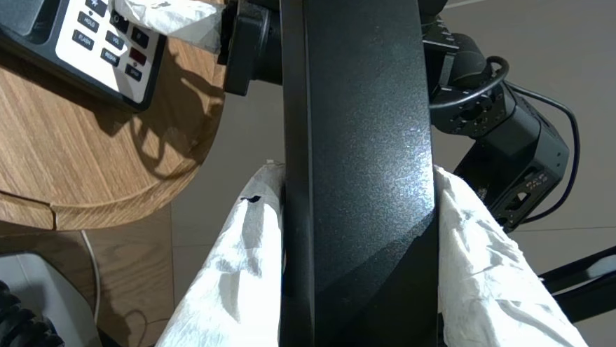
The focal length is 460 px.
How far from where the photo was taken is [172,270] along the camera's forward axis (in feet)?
4.133

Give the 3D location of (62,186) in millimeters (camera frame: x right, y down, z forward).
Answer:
(-167, 9, 313)

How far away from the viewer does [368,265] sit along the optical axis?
0.309 feet

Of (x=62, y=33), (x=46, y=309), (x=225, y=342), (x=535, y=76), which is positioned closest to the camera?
(x=225, y=342)

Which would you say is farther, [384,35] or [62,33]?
[62,33]

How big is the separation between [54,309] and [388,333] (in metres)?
0.711

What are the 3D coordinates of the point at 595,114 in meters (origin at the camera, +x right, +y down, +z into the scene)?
(0.553, -0.112, 0.873)

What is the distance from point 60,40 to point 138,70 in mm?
63

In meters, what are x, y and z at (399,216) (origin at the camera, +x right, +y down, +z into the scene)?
(0.020, 0.009, 0.097)

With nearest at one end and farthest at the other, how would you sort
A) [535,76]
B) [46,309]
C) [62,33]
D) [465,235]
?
[465,235], [62,33], [46,309], [535,76]

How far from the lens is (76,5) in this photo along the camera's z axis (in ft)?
0.963

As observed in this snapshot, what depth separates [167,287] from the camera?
1232 millimetres

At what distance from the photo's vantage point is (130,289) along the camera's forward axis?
3.655 ft

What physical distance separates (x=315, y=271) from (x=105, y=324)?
3.593ft

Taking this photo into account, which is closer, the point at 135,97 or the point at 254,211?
the point at 254,211

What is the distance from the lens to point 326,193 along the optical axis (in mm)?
95

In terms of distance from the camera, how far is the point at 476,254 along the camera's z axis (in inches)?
3.19

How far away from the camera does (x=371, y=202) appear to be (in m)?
0.096

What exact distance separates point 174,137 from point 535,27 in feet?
2.691

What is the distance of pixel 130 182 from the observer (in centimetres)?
36.9

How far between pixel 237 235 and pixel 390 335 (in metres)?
0.038

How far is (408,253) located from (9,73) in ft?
0.947
